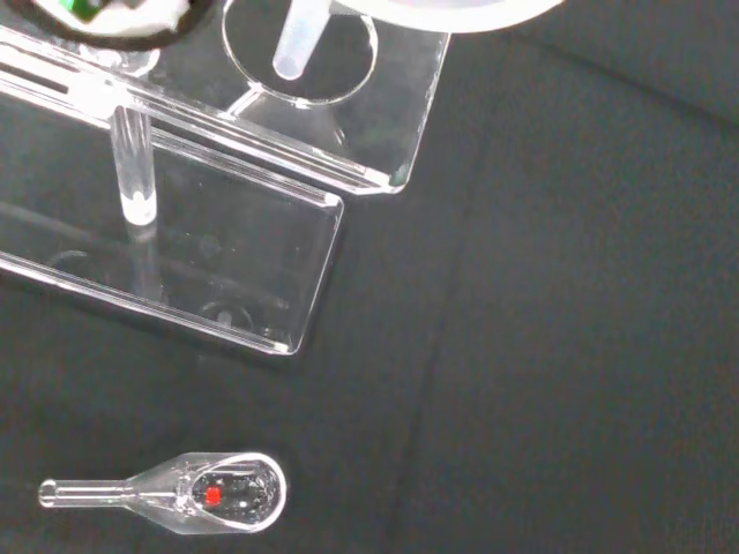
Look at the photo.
The point at (719, 317) has a depth from the camera of 45cm.
In the comparison between the point at (198, 424) and the point at (434, 32), the closer to the camera is the point at (434, 32).
The distance from the camera to the point at (355, 472) is 36cm.
The distance between the lens and the point at (435, 522) is 37cm.
Relative to the camera, the point at (394, 403) sits at a depth of 38cm.
The point at (575, 189) appears at a camera distance of 45cm.
Going straight from the point at (435, 522) to the point at (198, 424) covers 13cm.
